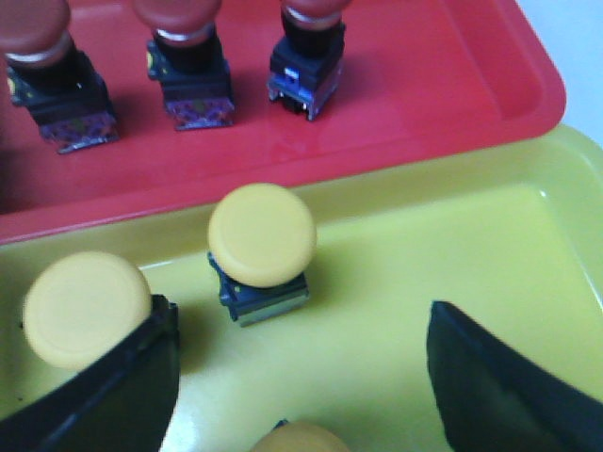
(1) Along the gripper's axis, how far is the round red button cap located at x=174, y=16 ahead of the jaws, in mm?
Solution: 117
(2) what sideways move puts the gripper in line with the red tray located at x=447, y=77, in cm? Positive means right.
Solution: 9.1
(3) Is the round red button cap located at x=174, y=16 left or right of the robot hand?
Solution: left
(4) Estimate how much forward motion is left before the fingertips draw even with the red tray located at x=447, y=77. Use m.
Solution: 0.215
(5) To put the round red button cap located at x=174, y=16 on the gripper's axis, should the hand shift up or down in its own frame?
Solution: up
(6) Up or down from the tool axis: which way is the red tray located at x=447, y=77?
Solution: up
